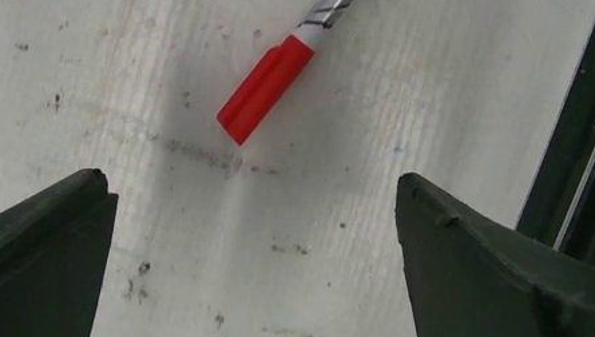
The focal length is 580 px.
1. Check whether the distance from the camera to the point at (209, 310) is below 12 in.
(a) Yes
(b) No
a
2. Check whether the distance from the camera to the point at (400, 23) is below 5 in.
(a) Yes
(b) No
b
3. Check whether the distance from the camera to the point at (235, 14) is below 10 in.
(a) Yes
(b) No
a
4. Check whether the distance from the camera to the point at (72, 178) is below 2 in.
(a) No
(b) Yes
a
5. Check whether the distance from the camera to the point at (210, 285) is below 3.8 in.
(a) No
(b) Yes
a
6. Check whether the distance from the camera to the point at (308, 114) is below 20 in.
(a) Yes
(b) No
a
